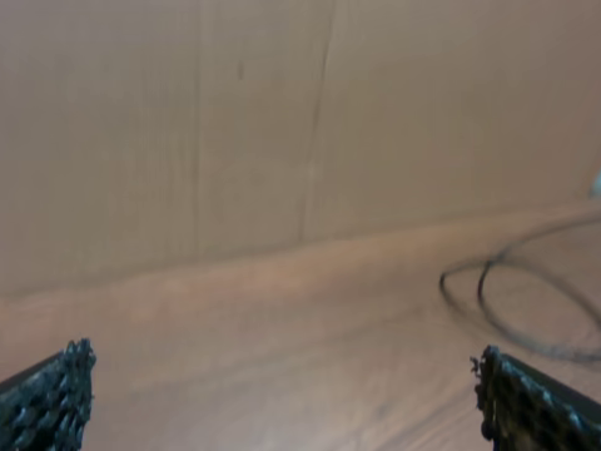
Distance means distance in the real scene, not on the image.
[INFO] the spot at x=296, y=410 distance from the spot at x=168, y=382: 0.121 m
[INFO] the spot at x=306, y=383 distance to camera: 0.393 m
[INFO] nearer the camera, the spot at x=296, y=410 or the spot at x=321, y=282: the spot at x=296, y=410
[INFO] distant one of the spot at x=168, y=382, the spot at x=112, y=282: the spot at x=112, y=282
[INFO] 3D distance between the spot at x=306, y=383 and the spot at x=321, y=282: 0.151 m
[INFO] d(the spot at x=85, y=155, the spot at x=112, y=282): 0.154 m
